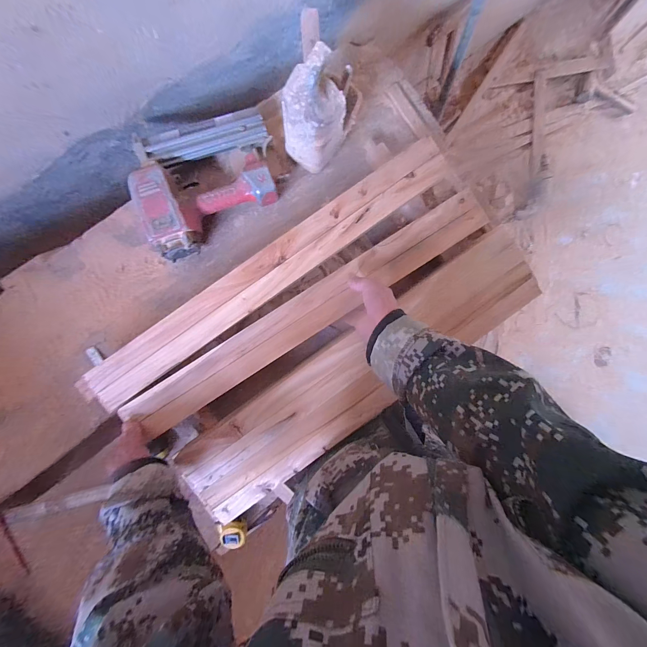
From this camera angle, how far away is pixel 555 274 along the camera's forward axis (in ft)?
4.665

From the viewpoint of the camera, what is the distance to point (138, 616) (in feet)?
0.942

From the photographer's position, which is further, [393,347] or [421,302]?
[421,302]

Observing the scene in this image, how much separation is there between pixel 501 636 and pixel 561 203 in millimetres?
1827

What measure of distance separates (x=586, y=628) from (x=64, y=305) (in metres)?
0.809

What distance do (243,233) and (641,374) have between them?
2.015m

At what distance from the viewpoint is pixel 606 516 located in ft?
0.635

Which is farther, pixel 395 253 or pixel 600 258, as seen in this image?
pixel 600 258

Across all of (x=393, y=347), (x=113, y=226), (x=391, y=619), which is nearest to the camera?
(x=391, y=619)

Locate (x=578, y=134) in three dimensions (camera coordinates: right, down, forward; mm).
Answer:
(1224, -906, 1359)

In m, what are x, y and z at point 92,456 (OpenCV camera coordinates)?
(-0.506, 0.291, 0.619)

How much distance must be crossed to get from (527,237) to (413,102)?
3.724 ft

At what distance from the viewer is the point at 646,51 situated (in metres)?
1.359

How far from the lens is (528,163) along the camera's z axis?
4.335ft

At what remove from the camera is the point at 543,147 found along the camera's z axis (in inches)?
54.15

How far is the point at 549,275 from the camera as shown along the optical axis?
143.0cm

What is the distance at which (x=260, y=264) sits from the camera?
506 millimetres

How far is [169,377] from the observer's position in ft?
1.669

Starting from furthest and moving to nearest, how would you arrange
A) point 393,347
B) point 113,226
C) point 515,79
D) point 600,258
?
point 600,258
point 515,79
point 113,226
point 393,347

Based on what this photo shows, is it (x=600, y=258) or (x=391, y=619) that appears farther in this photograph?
(x=600, y=258)

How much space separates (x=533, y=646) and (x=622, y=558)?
7.7cm

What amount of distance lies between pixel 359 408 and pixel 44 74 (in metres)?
0.713

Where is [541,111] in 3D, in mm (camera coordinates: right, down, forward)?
(1025, -1000, 1331)
